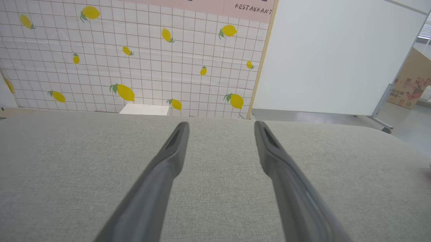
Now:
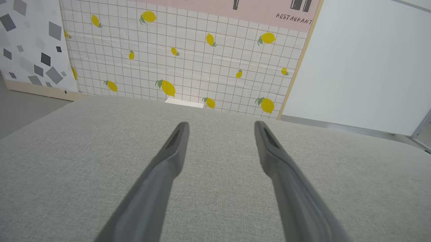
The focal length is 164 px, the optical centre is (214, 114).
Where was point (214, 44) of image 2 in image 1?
[171, 40]
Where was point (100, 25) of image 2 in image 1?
[33, 26]
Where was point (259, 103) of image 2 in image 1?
[228, 100]
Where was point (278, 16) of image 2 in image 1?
[237, 6]
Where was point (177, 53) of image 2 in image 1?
[131, 53]
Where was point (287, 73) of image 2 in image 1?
[253, 66]
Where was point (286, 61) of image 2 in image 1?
[250, 54]
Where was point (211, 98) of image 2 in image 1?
[176, 100]
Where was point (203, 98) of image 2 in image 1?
[168, 100]
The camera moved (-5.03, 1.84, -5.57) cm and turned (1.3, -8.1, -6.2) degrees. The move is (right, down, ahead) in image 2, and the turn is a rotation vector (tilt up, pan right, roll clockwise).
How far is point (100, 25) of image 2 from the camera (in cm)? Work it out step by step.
Match in image 1: (33, 26)
Lens distortion: too large to triangulate
Depth by eye ≈ 81.8 cm
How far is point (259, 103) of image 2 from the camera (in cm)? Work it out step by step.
Match in image 1: (228, 100)
Lens distortion: small
With the camera's turn undone = (228, 100) rotated by (-1.3, 8.1, 6.2) degrees = (253, 106)
Parallax in x = 253 - 259 = -6 px, too small to triangulate
Depth by eye ≈ 96.0 cm
